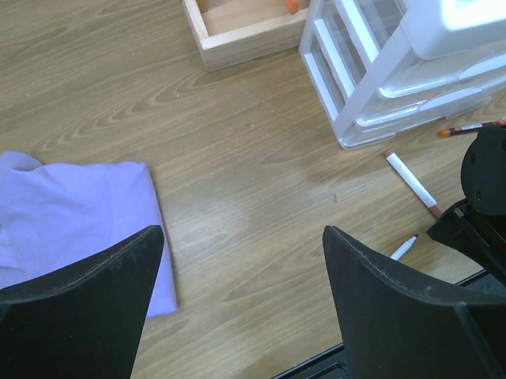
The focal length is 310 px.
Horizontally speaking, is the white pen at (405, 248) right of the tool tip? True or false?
true

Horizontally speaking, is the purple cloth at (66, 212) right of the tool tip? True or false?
false

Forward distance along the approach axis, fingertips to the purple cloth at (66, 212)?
Approximately 132 millimeters.

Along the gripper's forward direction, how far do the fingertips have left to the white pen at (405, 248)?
I'd say 116 millimeters.

